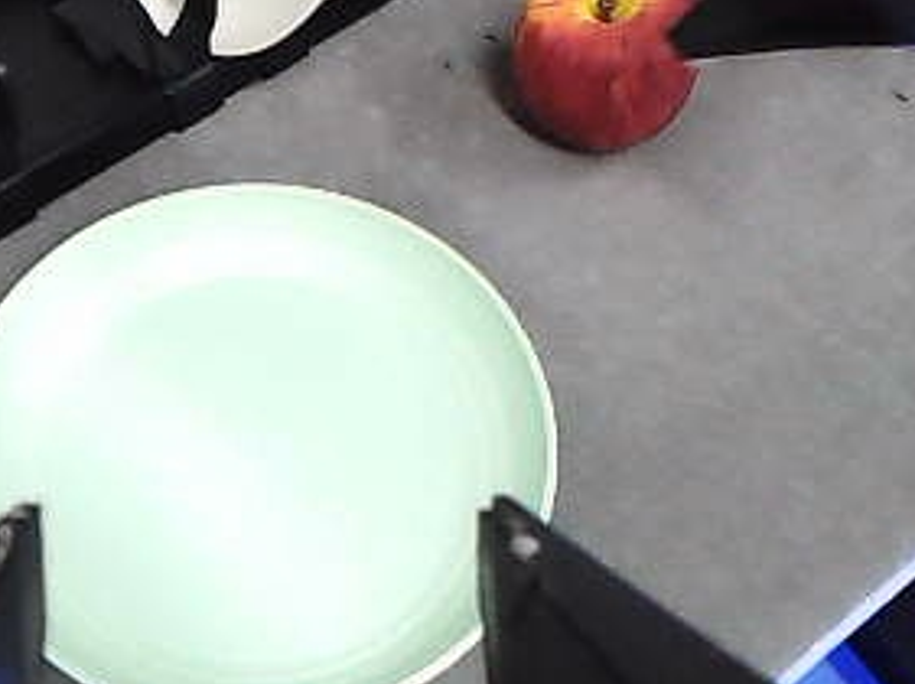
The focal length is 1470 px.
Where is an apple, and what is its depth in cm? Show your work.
Pixel: (600, 43)
Edges: (506, 47), (672, 47)
Size in pixels = 672 - 506 = 166 px
Actual size ≈ 6.2 cm
Distance = focal length × actual size / size in pixels = 1470 × 6.2 / 166 = 54.9 cm
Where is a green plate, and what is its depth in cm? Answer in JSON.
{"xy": [249, 444], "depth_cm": 51.0}
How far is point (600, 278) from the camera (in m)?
0.554
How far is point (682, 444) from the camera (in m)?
0.515
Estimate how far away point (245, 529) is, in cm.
49.3
